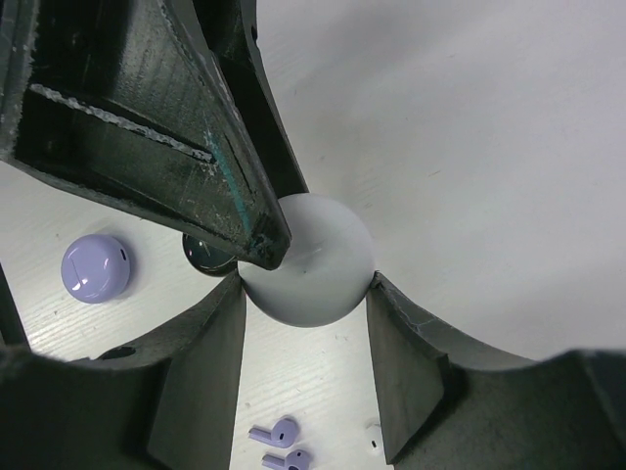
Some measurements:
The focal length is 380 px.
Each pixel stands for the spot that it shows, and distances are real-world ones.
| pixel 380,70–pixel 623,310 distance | 19.7 cm |
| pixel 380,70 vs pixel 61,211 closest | Pixel 380,70 |
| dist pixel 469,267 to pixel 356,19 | 17.3 cm |
